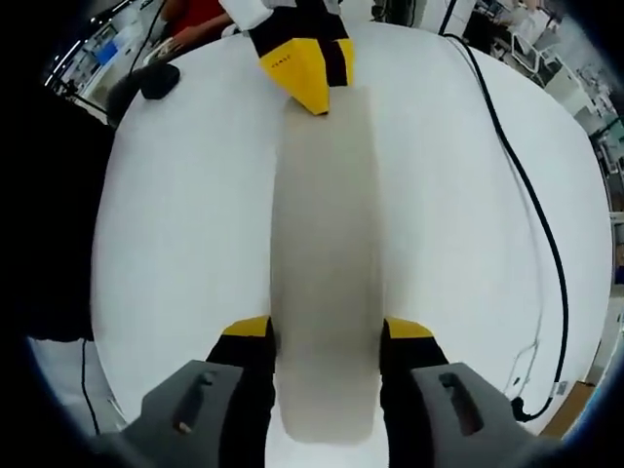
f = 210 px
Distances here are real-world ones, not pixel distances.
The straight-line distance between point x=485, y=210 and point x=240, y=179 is 19 centimetres.
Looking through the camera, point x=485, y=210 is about 13 centimetres away.
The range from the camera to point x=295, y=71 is 9 centimetres.
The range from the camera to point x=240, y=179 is 14 centimetres.
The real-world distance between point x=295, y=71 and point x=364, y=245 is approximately 10 centimetres.
